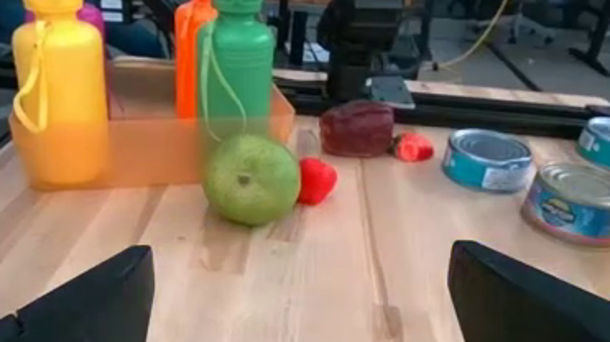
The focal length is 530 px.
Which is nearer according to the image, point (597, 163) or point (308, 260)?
point (308, 260)

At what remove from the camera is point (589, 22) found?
459.8 cm

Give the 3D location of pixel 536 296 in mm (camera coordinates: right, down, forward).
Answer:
(34, 19, 82)

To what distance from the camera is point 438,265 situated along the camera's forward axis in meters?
0.424

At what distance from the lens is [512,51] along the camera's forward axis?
429.7 centimetres

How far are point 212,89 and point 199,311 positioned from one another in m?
0.225

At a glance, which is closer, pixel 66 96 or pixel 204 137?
pixel 66 96

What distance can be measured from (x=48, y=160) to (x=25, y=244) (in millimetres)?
83

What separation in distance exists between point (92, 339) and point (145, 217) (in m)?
0.382

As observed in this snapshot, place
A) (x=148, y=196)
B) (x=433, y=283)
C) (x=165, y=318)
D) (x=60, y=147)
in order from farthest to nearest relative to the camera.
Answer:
(x=148, y=196)
(x=60, y=147)
(x=433, y=283)
(x=165, y=318)

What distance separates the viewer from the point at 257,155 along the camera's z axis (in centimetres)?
41.7

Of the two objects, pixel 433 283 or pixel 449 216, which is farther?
pixel 449 216

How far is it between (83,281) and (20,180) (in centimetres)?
45.5

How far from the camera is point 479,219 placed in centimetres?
49.3

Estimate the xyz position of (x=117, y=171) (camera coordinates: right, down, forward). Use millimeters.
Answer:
(-170, 1, 474)

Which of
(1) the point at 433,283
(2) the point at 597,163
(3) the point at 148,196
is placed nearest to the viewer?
(1) the point at 433,283

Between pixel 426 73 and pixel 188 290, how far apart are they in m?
3.330

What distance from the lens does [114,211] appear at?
1.461 feet

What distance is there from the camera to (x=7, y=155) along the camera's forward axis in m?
0.518

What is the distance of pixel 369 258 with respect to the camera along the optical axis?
42.2 centimetres

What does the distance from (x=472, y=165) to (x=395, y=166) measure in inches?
3.09

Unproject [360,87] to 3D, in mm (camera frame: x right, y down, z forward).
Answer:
(68, -103, 674)

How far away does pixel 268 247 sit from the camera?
0.422m
